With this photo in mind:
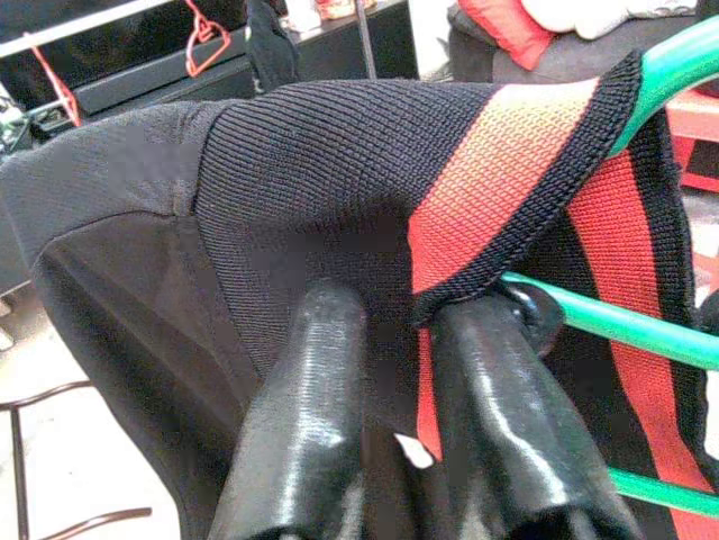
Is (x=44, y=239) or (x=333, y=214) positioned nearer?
(x=333, y=214)

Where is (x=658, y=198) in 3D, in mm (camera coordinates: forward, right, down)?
(73, 48, -11)

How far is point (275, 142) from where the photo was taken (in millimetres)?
89

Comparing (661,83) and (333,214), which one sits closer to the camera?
(661,83)

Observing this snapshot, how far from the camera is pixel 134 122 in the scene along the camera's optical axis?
0.12 m

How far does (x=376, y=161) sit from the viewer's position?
80 millimetres

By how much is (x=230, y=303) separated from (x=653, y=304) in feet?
0.30

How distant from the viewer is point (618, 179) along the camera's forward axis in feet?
0.24

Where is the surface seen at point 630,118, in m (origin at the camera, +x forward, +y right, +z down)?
(0.066, 0.039, -0.022)

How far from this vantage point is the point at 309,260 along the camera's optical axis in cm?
9.8

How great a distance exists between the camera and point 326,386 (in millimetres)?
59

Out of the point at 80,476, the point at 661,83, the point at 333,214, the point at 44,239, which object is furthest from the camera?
the point at 80,476

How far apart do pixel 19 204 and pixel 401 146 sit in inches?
4.55

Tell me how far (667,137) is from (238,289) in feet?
0.29

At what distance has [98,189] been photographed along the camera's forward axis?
11.6 cm

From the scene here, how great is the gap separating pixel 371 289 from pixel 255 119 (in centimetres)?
4.2

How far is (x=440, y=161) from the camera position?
0.08 metres

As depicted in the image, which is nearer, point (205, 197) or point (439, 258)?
point (439, 258)

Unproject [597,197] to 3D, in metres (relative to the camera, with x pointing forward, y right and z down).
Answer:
(0.075, 0.039, -0.011)

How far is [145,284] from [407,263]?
78 millimetres

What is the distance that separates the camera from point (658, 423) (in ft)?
0.31

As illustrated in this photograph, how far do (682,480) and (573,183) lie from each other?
2.89 inches

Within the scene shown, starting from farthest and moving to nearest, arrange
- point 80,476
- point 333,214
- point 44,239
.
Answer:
point 80,476 → point 44,239 → point 333,214
